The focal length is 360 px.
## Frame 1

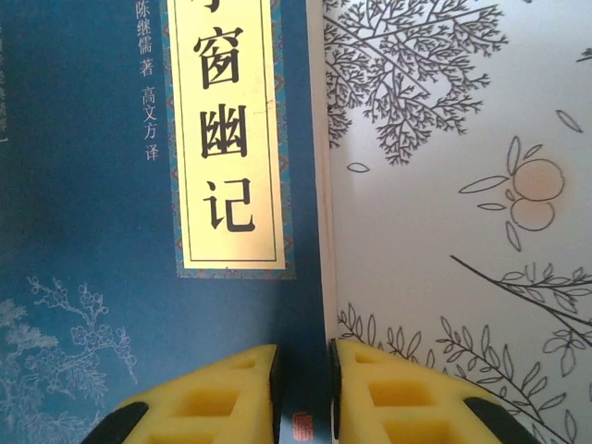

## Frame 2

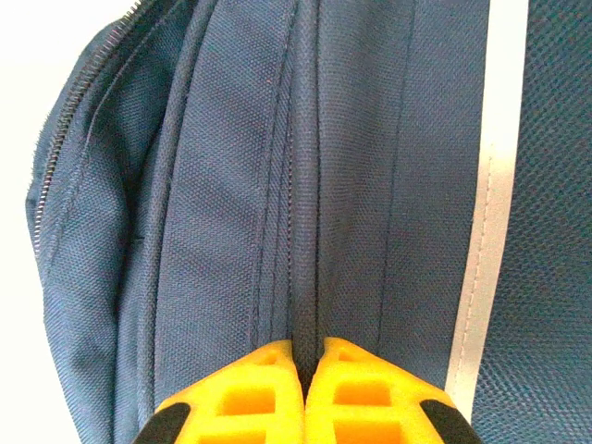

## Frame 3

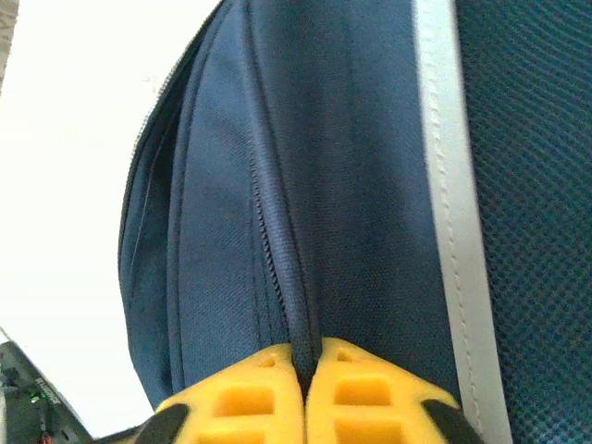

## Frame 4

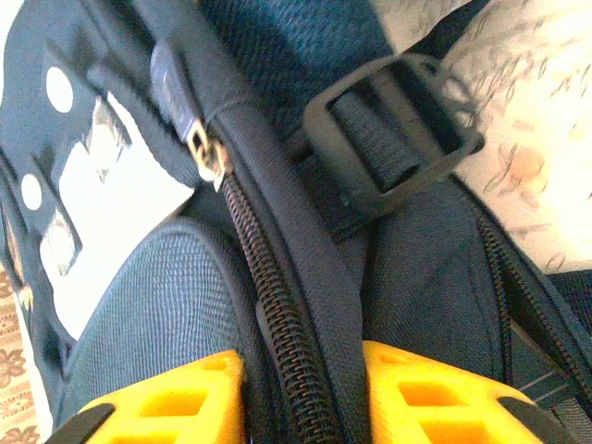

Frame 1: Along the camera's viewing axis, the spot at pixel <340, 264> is 94 mm out.
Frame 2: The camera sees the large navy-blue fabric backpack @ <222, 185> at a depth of 116 mm.
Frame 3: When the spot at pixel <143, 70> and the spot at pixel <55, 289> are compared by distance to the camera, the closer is the spot at pixel <143, 70>.
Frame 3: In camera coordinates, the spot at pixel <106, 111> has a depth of 354 mm.
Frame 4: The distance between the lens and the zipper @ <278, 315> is 75 mm.
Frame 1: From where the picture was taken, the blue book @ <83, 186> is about 109 mm away.
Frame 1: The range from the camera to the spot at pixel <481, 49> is 82 mm.
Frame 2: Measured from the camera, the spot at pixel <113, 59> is 119 mm away.
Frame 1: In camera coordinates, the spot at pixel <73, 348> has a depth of 114 mm.
